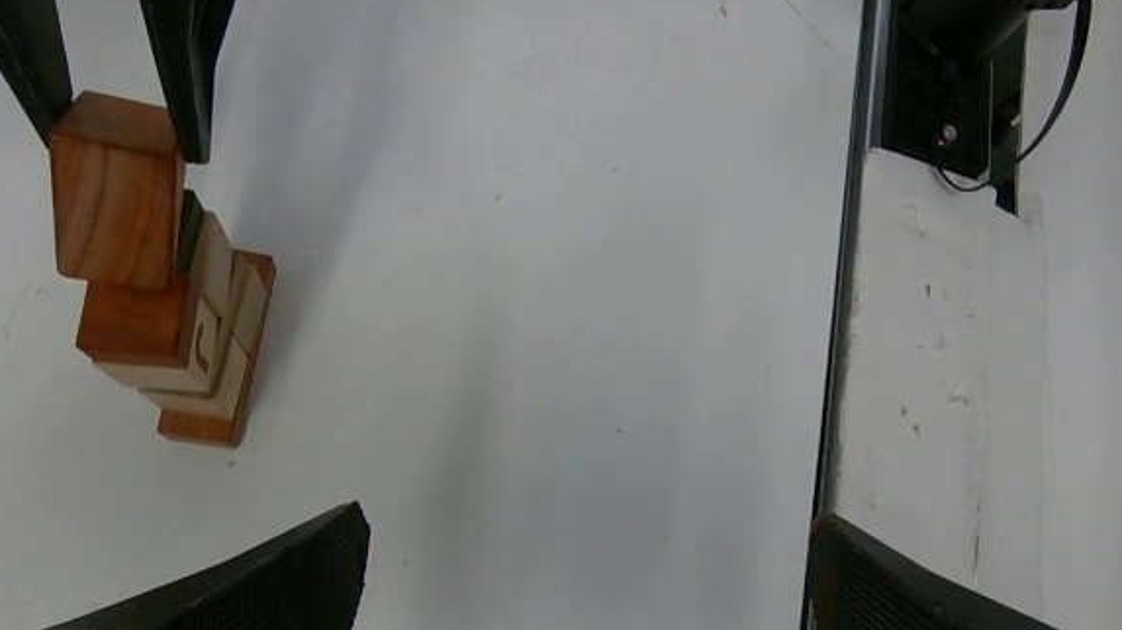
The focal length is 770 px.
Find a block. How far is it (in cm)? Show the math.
Position in the image: (118, 167)
Endpoints: (107, 282), (120, 98)
Apparent span = √((120 - 107)² + (282 - 98)²) = 184 px
True span ≈ 5.4 cm
Distance = focal length × true span / apparent span = 770 × 5.4 / 184 = 22.6 cm
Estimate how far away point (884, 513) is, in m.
0.410
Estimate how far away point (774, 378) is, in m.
0.416
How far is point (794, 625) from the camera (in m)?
0.388
